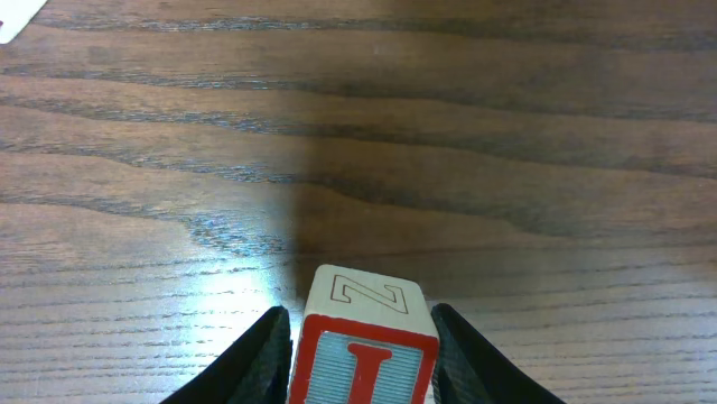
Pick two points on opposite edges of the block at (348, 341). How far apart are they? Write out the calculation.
True span ≈ 3.0 cm
Endpoints: (300, 332), (436, 358)
Apparent span = sqrt((436 - 300)^2 + (358 - 332)^2) = 138 px
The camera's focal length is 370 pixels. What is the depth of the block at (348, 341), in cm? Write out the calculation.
Depth = focal length * true span / apparent span = 370 * 3.0 / 138 = 8.0 cm
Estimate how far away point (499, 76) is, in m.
0.097
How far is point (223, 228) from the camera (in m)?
0.104
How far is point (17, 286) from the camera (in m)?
0.108
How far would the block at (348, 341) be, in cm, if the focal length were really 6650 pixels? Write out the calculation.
Depth = focal length * true span / apparent span = 6650 * 3.0 / 138 = 144.6 cm
